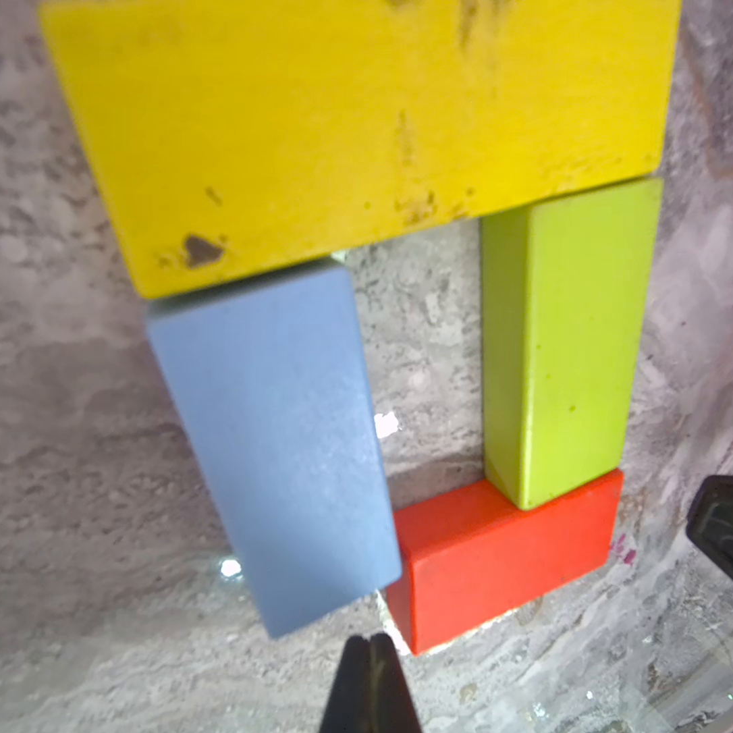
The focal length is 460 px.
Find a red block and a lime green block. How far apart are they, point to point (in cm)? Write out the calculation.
Red block: at (489, 555), depth ≈ 10.2 cm
Lime green block: at (570, 248), depth ≈ 7.9 cm
Offset across the image ≈ 5.8 cm
Depth offset = 10.2 − 7.9 = 2.3 cm
Distance = √(offset across the image² + depth offset²) = √(5.8² + 2.3²) = 6.2 cm
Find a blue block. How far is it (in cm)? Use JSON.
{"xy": [255, 344], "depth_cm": 6.3}
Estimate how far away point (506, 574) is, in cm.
10.7
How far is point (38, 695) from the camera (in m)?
0.087
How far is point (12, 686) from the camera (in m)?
0.084
